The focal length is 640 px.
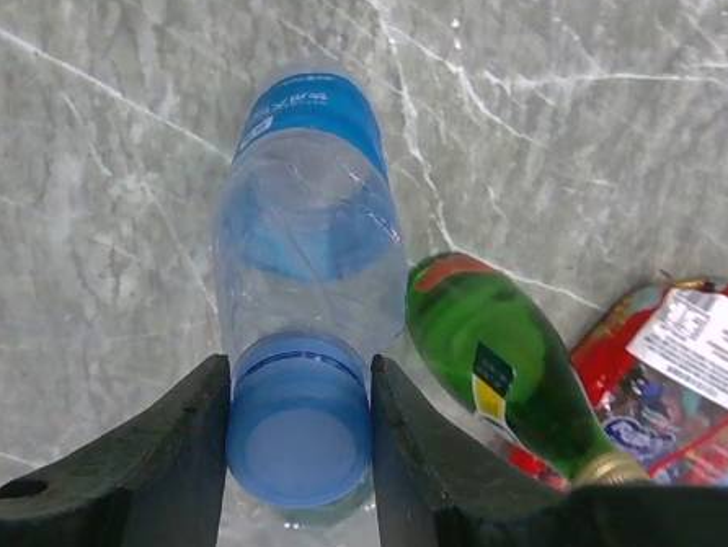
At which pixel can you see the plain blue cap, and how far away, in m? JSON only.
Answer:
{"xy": [301, 441], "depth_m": 0.131}

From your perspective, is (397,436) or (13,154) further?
(13,154)

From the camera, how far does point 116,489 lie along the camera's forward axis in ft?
0.23

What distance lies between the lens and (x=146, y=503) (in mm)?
75

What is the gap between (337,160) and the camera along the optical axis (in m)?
0.21

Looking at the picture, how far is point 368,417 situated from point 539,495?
68 millimetres

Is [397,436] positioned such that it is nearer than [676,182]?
Yes

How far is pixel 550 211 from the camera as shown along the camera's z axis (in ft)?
1.35

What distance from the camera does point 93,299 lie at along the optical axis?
351mm

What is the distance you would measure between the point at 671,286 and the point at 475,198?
137 millimetres

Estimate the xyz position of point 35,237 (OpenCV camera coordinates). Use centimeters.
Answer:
(-17.3, -1.9, 32.8)

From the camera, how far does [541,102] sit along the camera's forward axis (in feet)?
1.24

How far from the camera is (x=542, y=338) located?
12.57 inches

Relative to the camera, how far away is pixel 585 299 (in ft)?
1.48

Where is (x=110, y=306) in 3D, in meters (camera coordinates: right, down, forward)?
(-0.144, 0.019, 0.356)

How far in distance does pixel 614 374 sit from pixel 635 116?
0.16 metres

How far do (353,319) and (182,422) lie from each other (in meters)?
0.09

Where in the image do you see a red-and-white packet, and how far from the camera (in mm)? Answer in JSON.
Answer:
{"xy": [694, 360], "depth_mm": 416}

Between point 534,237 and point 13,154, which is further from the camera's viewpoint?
point 534,237
